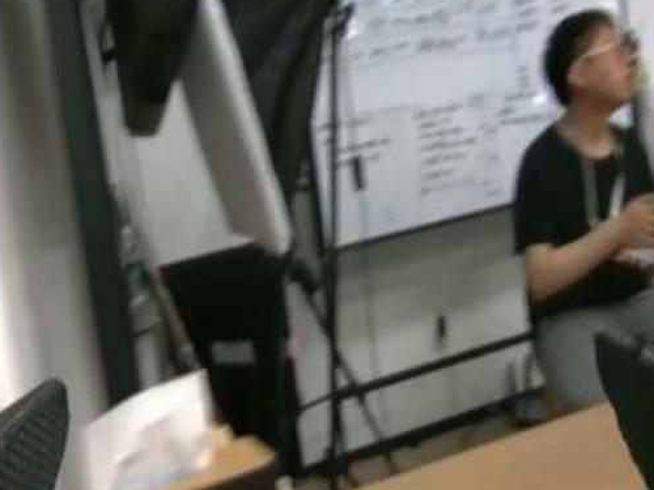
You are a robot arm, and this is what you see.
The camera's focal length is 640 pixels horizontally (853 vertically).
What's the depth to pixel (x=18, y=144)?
71.4 centimetres

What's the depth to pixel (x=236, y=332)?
252.9 centimetres

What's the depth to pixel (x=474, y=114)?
268.7 centimetres

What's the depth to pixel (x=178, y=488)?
54.6 centimetres

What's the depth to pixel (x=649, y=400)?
10.2 centimetres

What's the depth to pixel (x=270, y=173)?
114.9 centimetres

